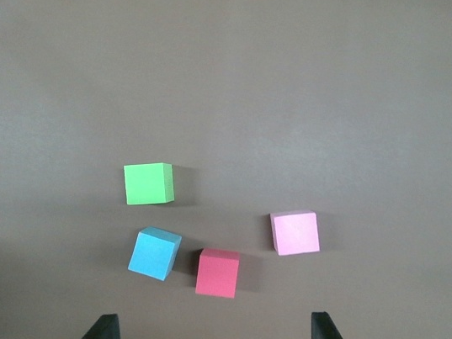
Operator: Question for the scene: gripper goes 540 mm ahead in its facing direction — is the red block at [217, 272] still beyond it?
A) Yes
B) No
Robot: B) No
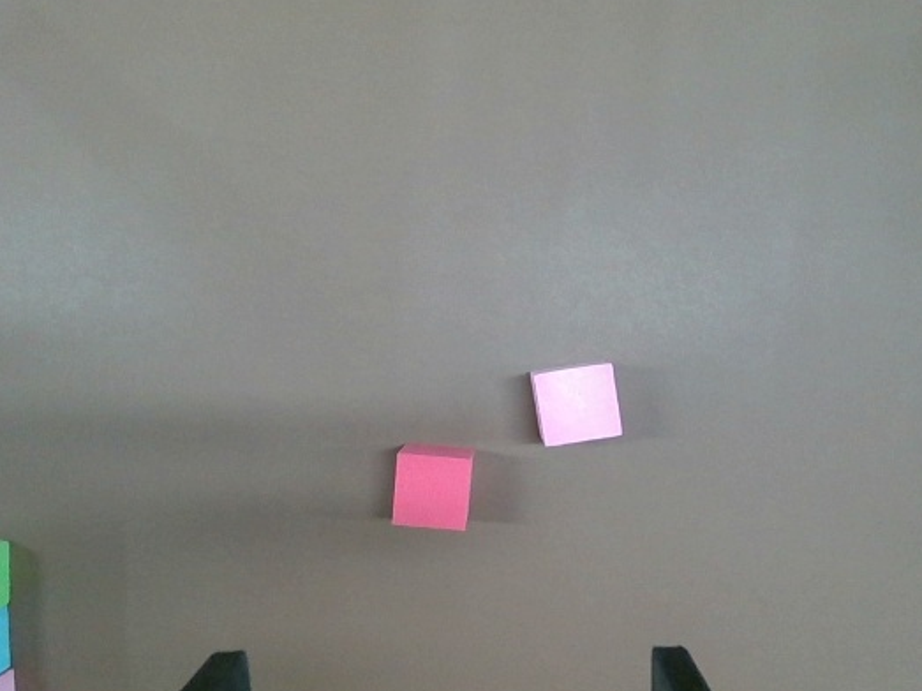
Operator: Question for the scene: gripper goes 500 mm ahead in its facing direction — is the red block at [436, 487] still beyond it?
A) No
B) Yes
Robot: A) No
